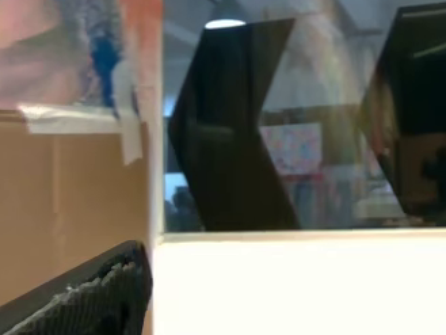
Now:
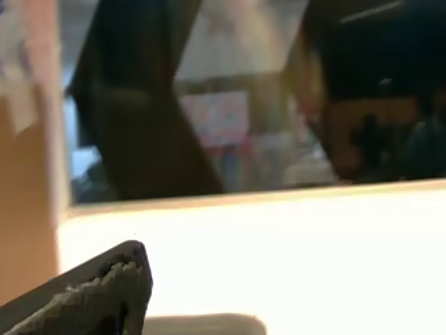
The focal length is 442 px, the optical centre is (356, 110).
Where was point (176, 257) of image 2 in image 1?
[257, 282]
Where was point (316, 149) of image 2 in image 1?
[386, 184]
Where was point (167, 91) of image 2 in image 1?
[250, 129]
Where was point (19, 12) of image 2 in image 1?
[133, 61]
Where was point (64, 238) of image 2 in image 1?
[161, 258]
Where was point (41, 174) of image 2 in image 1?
[144, 200]
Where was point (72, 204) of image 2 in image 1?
[165, 230]
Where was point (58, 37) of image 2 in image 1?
[162, 77]
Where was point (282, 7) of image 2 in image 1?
[357, 42]
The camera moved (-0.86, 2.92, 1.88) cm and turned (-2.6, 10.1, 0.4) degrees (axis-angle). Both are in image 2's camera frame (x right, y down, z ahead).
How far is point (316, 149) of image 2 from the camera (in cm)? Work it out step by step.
Same point in image 1: (386, 184)
Lens distortion: small
Corrected for the turn = (386, 184) rotated by (2.6, -10.1, -0.4) degrees = (308, 164)
Shift in y = 164 - 149 = 15 px
Pixels from centre = 164 - 110 = 54 px
Depth = (focal length · move down - pixels from centre · move ahead) / shift = (442 · 2.92 - 54 · 1.88) / 15 = (1290.64 - 101.52) / 15 = 1189.12 / 15 = 79.3 cm
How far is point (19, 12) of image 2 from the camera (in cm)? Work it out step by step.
Same point in image 1: (133, 61)
Lens distortion: too large to triangulate
Depth by eye ≈ 72.1 cm
